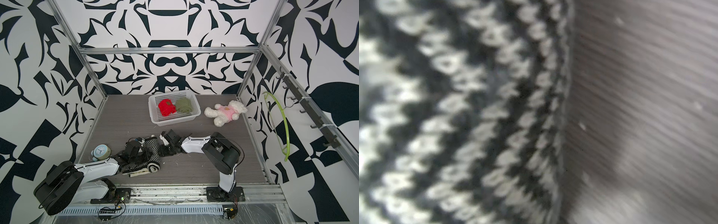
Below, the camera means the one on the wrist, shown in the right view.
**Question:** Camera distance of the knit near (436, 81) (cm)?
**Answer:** Approximately 5.4 cm.

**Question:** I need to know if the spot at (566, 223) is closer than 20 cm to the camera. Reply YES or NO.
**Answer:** YES

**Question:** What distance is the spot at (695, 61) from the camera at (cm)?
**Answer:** About 6.8 cm.

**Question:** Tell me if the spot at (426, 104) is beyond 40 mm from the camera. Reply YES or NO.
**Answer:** YES

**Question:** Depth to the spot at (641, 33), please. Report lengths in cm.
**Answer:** Approximately 7.5 cm.

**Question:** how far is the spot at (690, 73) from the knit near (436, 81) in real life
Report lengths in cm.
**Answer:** Straight line: 6.1 cm.

